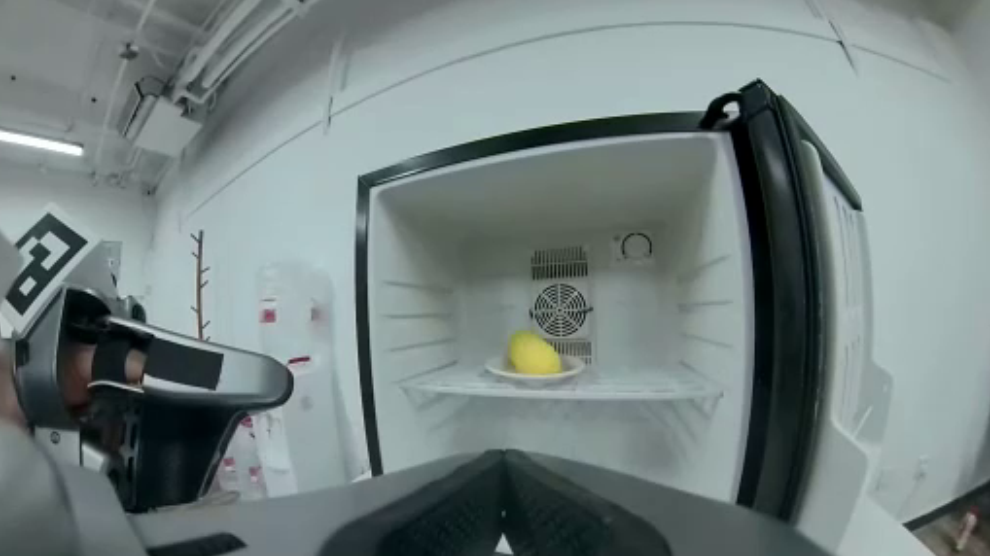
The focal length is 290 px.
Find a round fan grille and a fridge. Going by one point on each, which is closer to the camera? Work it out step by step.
Round fan grille: at (561, 308), depth ≈ 44.4 cm
Fridge: at (691, 253), depth ≈ 31.8 cm
Comparison: 31.8 < 44.4
Closer: fridge
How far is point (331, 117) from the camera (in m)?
1.299
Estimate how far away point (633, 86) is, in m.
0.845
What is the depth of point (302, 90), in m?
1.418
